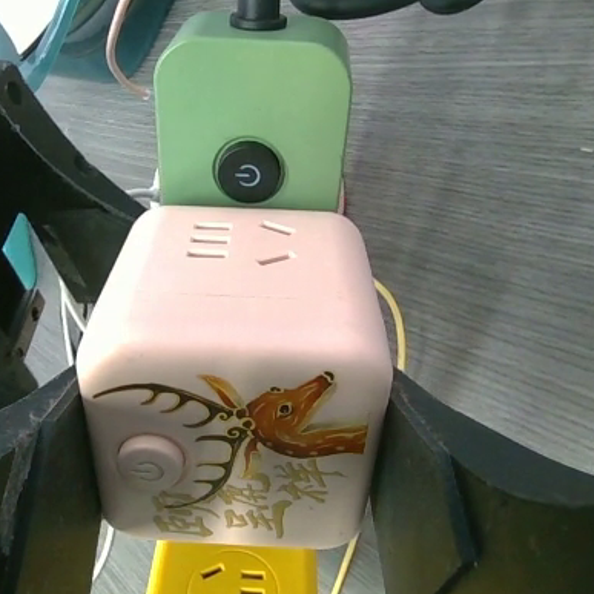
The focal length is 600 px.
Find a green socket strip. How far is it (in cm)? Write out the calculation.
Position in the image: (254, 103)
Edges: (155, 107), (349, 114)
Size in pixels = √((349 - 155)² + (114 - 107)²) = 194 px
Actual size ≈ 4.5 cm
Depth = focal length × actual size / size in pixels = 600 × 4.5 / 194 = 13.9 cm
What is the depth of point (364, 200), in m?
0.298
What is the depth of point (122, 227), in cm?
20.5
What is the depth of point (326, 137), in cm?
14.0
